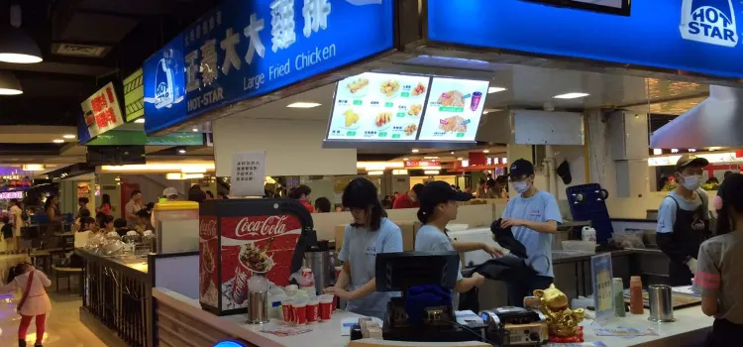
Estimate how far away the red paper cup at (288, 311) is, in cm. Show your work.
Endpoints: (286, 300), (288, 322)
Physical size ≈ 10.0 cm
Apparent size = √((288 − 286)² + (322 − 300)²) = 22 px
Focal length ≈ 620 px
Distance = focal length × physical size / apparent size = 620 × 10.0 / 22 = 281.8 cm
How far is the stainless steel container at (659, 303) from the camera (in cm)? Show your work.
Endpoints: (661, 284), (661, 322)
Physical size ≈ 17.2 cm
Apparent size = 322 − 284 = 38 px
Distance = focal length × physical size / apparent size = 620 × 17.2 / 38 = 280.6 cm
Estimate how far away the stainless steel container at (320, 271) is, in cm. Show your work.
Endpoints: (317, 248), (317, 294)
Physical size ≈ 31.8 cm
Apparent size = 294 − 248 = 46 px
Distance = focal length × physical size / apparent size = 620 × 31.8 / 46 = 428.6 cm
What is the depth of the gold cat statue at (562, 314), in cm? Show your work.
Endpoints: (552, 284), (572, 337)
Physical size ≈ 22.4 cm
Apparent size = √((572 − 552)² + (337 − 284)²) = 57 px
Distance = focal length × physical size / apparent size = 620 × 22.4 / 57 = 243.6 cm
